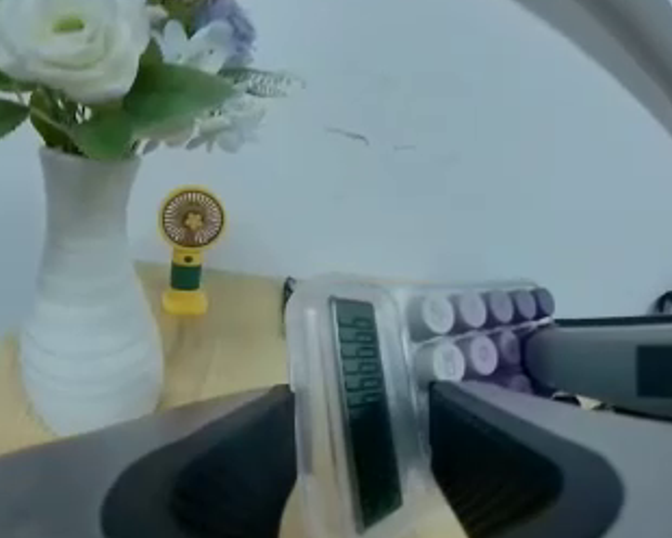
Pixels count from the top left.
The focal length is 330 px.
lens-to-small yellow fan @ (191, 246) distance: 36.0 cm
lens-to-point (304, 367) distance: 10.7 cm
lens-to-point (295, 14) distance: 35.9 cm
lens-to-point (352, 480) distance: 10.1 cm
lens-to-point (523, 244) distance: 66.2 cm
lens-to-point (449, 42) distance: 42.9 cm
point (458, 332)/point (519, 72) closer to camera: Point (458, 332)
